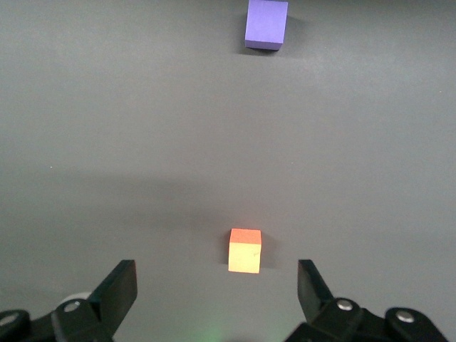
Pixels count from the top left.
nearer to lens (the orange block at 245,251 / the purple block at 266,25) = The purple block
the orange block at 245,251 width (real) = 6.2 cm
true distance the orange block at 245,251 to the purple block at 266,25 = 39.3 cm
